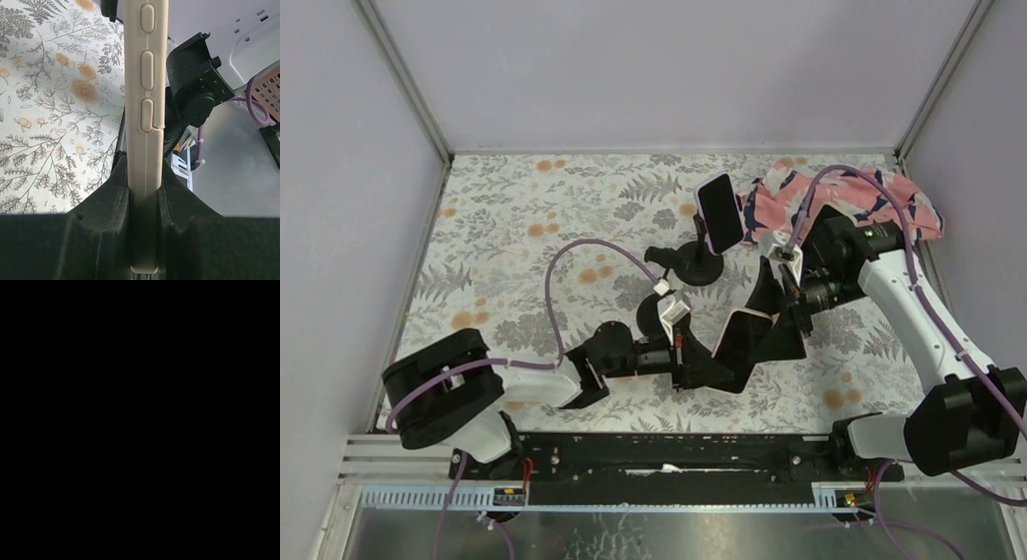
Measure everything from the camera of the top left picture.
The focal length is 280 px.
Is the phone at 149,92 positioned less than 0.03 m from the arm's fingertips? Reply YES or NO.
NO
